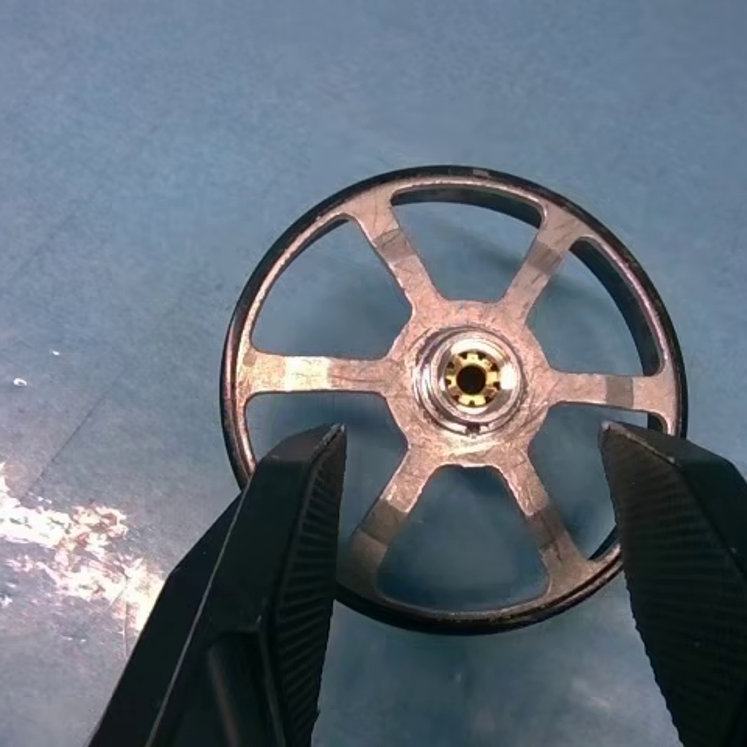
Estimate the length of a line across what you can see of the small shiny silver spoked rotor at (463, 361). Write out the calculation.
Physical span ≈ 8.4 cm
Endpoints: (347, 604), (546, 189)
Span in pixels = √((546 - 347)² + (604 - 189)²) = 460 px
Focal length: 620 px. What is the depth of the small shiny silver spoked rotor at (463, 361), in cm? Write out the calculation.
Distance = focal length × physical span / span in pixels = 620 × 8.4 / 460 = 11.3 cm
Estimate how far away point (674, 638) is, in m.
0.08
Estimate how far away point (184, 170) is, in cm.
17.3
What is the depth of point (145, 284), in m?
0.16
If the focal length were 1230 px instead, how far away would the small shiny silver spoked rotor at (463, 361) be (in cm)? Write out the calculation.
Distance = focal length × physical span / span in pixels = 1230 × 8.4 / 460 = 22.5 cm
